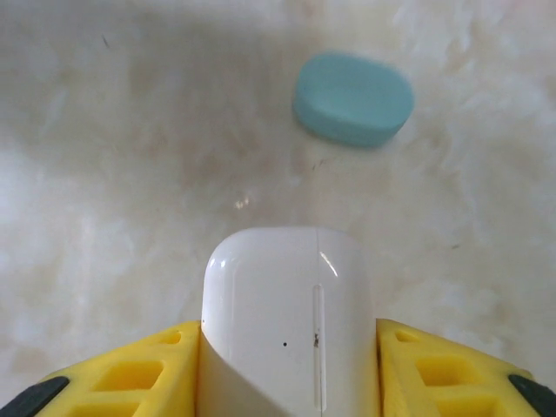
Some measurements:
(1) Estimate the camera's range to the closed teal case at pixel x=352, y=97.
Solution: 16.6 cm
(2) Estimate the camera's range to point x=58, y=313.
Solution: 14.4 cm
(3) Estimate the camera's range to point x=377, y=332.
Solution: 8.3 cm
(4) Estimate the camera's range to the white charging case at pixel x=287, y=312.
Solution: 7.8 cm
(5) Estimate the camera's range to point x=358, y=62.
Solution: 17.4 cm
(6) Estimate the camera's range to point x=149, y=207.
Solution: 16.3 cm
(7) which is nearer, point x=193, y=357 or point x=290, y=176
Solution: point x=193, y=357
(8) Looking at this photo, what's the depth of point x=24, y=40?
Solution: 18.7 cm
